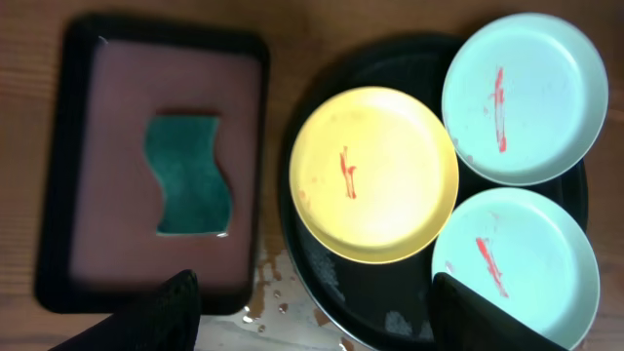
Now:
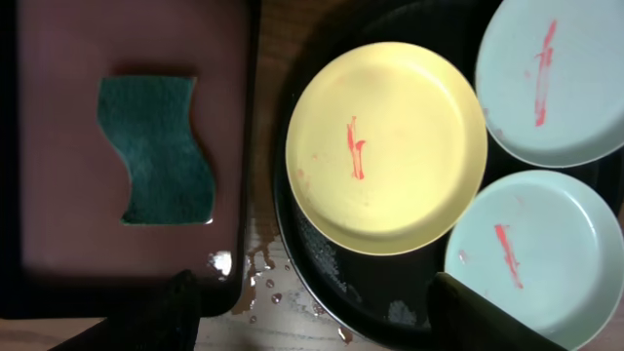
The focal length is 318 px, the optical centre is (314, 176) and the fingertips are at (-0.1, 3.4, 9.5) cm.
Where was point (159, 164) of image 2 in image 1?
[188, 183]
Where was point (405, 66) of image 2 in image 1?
[384, 107]
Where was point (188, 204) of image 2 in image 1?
[210, 216]
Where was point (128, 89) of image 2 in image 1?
[168, 125]
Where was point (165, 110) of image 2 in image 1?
[195, 142]
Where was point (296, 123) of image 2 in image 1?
[298, 152]
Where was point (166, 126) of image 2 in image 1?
[195, 154]
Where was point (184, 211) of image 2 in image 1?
[206, 222]
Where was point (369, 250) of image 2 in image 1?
[364, 259]
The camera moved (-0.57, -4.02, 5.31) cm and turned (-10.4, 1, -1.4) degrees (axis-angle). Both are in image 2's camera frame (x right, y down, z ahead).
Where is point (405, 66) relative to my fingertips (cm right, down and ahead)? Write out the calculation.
In image 1: (384, 107)
Lens distortion: small
Corrected for the turn = (384, 107) rotated by (10.4, -1, 1.4) degrees = (385, 46)
Disparity in x = 385 - 405 = -20 px
Pixels from centre = 385 - 314 = 71 px
Depth = (focal length * move right - pixels from centre * move ahead) / disparity = (318 * (-0.57) - 71 * 5.31) / (-20) = (-181.26 - 377.01) / (-20) = -558.27 / (-20) = 27.9 cm
Right of the camera = (x - centre x) * depth / focal length = (405 - 314) * 27.9 / 318 = 8.0 cm
Down from the camera = (y - centre y) * depth / focal length = (66 - 176) * 27.9 / 318 = -9.7 cm
From the fingertips = (right, down, depth) - fingertips = (8.0, -9.7, 27.9) - (-0.1, 3.4, 9.5) = (8.1, -13.1, 18.4) cm
Would the fingertips close on that exact spot? no
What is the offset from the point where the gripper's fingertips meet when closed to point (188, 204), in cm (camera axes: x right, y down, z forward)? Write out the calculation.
In image 1: (210, 216)
Lens distortion: small
Corrected for the turn = (210, 216) rotated by (10.4, -1, 1.4) degrees = (204, 155)
Disparity in y = 155 - 204 = -49 px
Pixels from centre = 155 - 176 = -21 px
Depth = (focal length * move down - pixels from centre * move ahead) / disparity = (318 * (-4.02) - (-21) * 5.31) / (-49) = (-1278.36 - (-111.51)) / (-49) = -1166.85 / (-49) = 23.8 cm
Right of the camera = (x - centre x) * depth / focal length = (188 - 314) * 23.8 / 318 = -9.4 cm
Down from the camera = (y - centre y) * depth / focal length = (204 - 176) * 23.8 / 318 = 2.1 cm
From the fingertips = (right, down, depth) - fingertips = (-9.4, 2.1, 23.8) - (-0.1, 3.4, 9.5) = (-9.3, -1.3, 14.3) cm
Would the fingertips close on that exact spot? no
